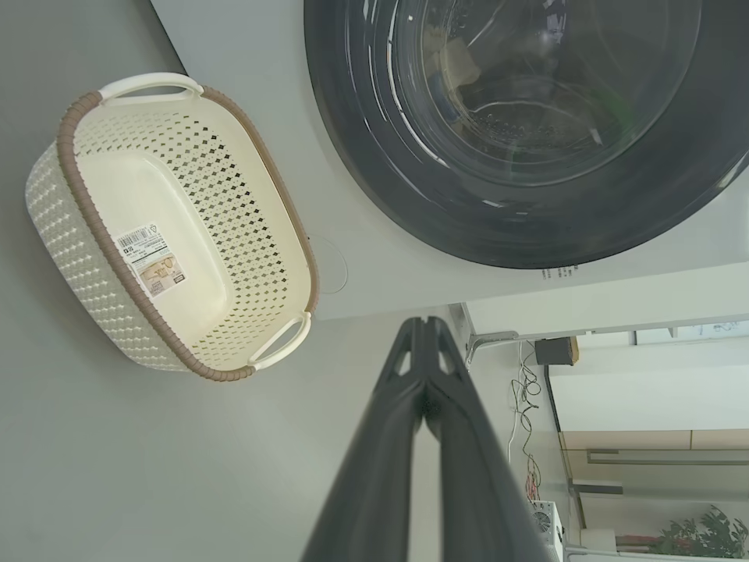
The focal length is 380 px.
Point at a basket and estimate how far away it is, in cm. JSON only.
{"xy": [235, 204], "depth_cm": 49.6}
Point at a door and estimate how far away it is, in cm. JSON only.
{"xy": [742, 157], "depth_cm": 35.3}
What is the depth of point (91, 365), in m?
0.382
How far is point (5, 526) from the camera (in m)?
0.297
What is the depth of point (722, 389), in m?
3.267
